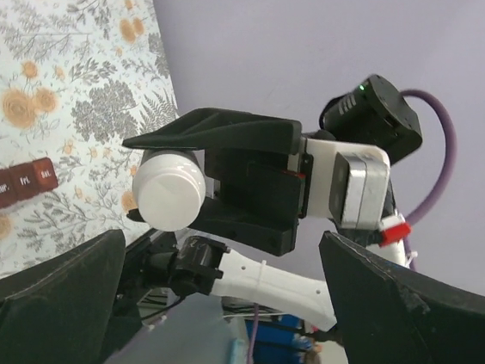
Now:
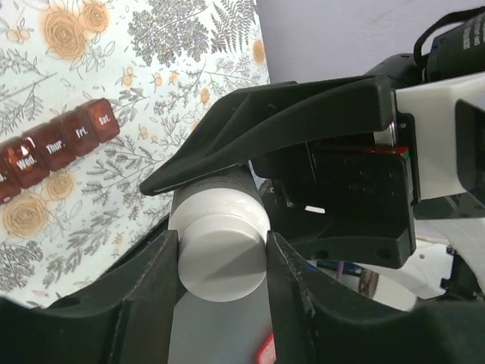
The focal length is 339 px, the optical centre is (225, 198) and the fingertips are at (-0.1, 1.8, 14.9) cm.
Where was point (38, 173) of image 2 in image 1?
out of view
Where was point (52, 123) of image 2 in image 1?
[1, 170]
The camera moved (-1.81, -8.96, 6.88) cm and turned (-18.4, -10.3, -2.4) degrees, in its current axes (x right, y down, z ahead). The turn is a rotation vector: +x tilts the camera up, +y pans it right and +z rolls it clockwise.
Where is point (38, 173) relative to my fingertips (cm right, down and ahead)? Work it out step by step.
Same point in image 1: out of view, so can't triangulate
Estimated depth ≈ 28.6 cm
Right of the camera ≈ -16.0 cm
Down from the camera ≈ -2.1 cm
From the fingertips = (right, down, depth) - fingertips = (-16.0, -2.1, 28.6) - (-0.1, 1.8, 14.9) = (-15.9, -3.9, 13.7) cm
Is that point where the fingertips would close? no
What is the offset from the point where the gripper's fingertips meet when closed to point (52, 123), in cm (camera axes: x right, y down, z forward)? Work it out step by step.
Same point in image 1: (1, 170)
Lens distortion: small
With the camera's turn undone = (1, 170) rotated by (18.4, 10.3, 2.4) degrees = (70, 53)
Parallax in y = 53 - 123 = -70 px
Pixels from centre = 53 - 198 = -145 px
Depth = (focal length * move down - pixels from centre * move ahead) / parallax = (339 * (-8.96) - (-145) * 6.88) / (-70) = (-3037.44 - (-997.6)) / (-70) = -2039.84 / (-70) = 29.1 cm
Right of the camera ≈ -15.0 cm
Down from the camera ≈ -6.5 cm
From the fingertips = (right, down, depth) - fingertips = (-15.0, -6.5, 29.1) - (-0.1, 1.8, 14.9) = (-14.9, -8.3, 14.2) cm
Is that point where the fingertips would close? no
